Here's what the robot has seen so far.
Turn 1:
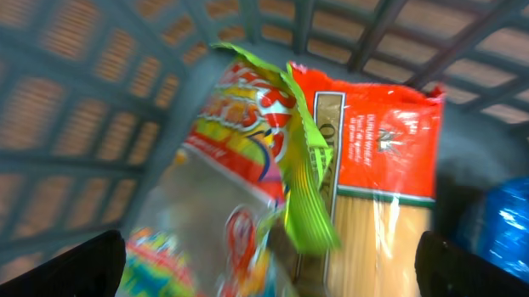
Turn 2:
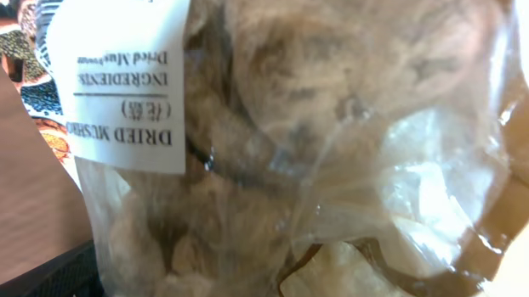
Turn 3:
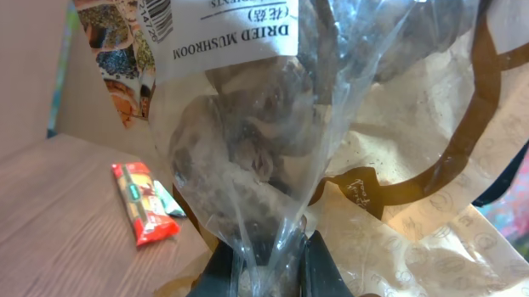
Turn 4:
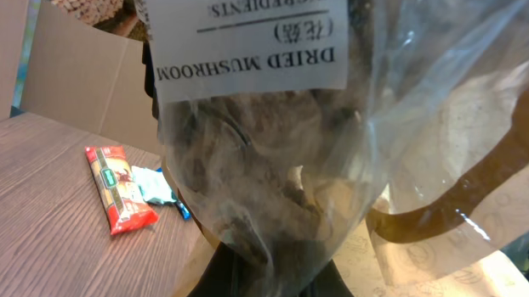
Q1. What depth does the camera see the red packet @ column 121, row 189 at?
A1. 22.9 inches

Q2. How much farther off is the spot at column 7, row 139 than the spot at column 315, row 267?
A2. 22.2 inches

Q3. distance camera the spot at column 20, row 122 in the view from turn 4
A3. 28.2 inches

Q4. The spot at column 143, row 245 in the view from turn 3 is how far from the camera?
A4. 22.2 inches

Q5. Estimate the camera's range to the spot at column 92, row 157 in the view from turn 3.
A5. 31.1 inches

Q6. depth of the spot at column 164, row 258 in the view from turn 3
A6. 21.8 inches

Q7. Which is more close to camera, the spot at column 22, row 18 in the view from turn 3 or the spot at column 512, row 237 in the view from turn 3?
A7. the spot at column 22, row 18 in the view from turn 3

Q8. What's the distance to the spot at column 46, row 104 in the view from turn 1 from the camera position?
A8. 3.9 inches

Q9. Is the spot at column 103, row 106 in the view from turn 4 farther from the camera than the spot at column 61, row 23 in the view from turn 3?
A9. yep

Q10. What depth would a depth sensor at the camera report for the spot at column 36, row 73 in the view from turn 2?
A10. 3.4 inches

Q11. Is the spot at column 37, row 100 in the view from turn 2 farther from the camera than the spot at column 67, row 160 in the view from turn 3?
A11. nope

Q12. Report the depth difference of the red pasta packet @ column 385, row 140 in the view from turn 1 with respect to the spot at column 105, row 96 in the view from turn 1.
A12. 0.8 inches

